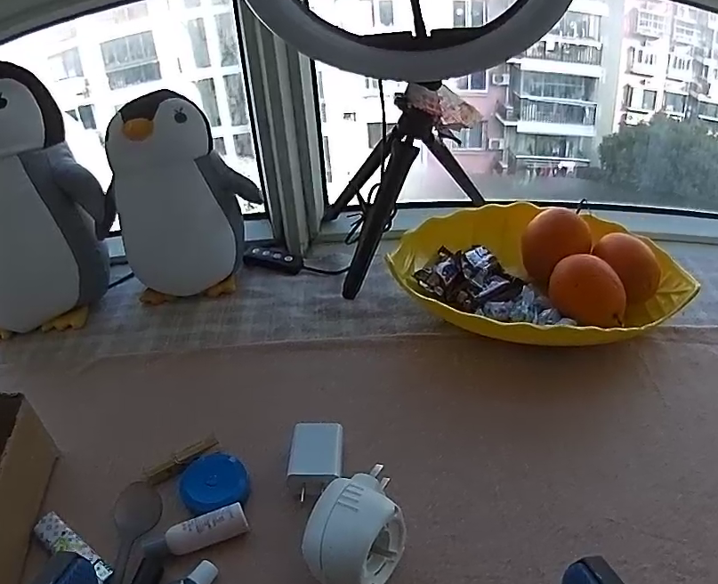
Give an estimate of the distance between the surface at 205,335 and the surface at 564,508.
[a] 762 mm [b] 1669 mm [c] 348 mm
c

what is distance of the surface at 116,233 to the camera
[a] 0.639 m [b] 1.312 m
a

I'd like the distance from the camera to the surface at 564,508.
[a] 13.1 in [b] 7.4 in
a

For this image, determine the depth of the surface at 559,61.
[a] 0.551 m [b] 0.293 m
a

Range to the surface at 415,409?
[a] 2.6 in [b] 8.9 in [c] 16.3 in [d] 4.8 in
c

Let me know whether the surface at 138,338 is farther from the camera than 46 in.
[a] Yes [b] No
b

